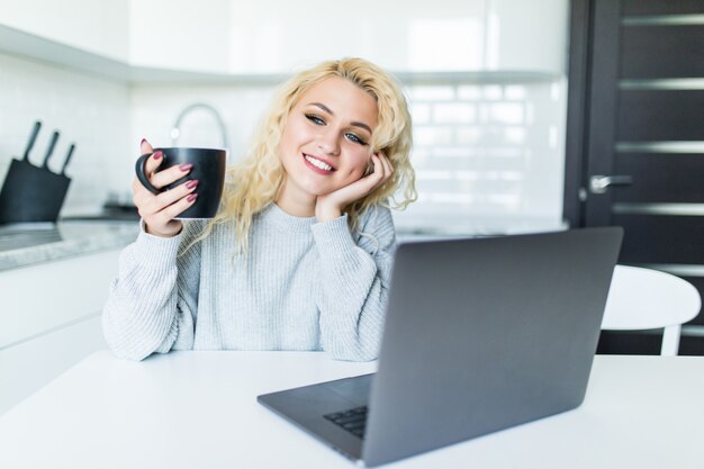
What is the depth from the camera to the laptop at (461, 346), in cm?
69.5
